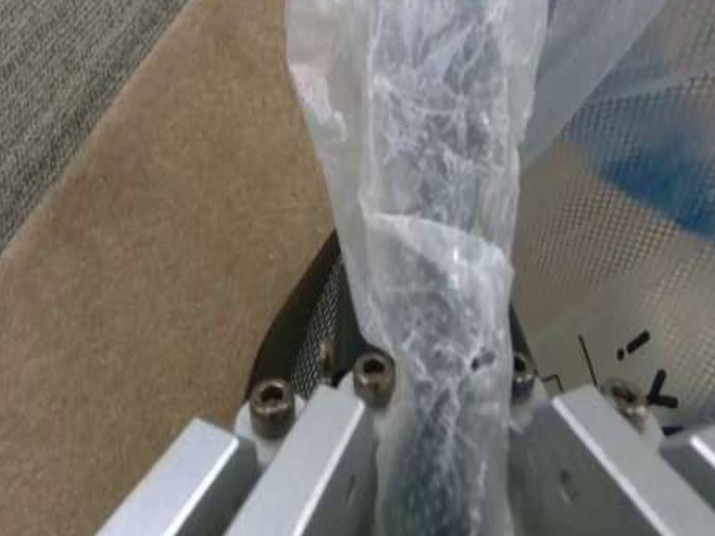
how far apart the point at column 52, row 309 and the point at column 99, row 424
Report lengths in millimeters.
around 72 mm
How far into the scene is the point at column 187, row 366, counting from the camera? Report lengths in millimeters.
around 380 mm
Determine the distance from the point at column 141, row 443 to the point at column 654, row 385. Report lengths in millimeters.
around 316 mm
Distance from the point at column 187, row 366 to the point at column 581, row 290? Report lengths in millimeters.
around 273 mm
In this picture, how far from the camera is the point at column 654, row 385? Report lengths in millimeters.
around 236 mm
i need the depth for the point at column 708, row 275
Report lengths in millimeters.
around 212 mm
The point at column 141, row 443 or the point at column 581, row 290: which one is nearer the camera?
the point at column 581, row 290
